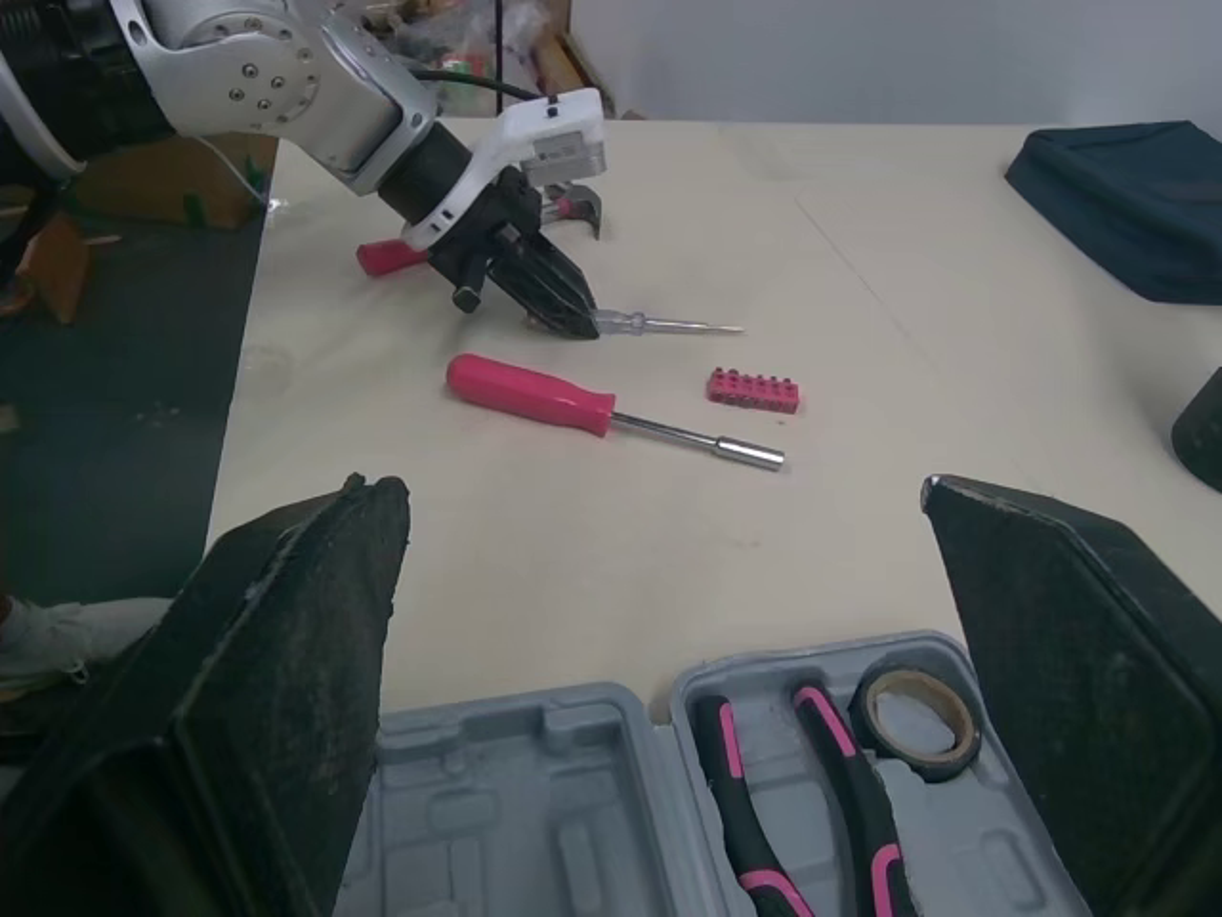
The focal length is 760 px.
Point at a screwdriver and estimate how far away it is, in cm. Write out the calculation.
Location: (489, 383)
Edges: (447, 372), (782, 464)
Size in the image = √((782 − 447)² + (464 − 372)²) = 347 px
Real size ≈ 16.7 cm
Depth = focal length × real size ÷ size in the image = 760 × 16.7 ÷ 347 = 36.6 cm
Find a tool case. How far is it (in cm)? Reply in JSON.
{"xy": [548, 803], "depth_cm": 23.2}
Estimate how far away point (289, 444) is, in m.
0.34
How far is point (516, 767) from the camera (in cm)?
24.0
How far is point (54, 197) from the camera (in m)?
0.30
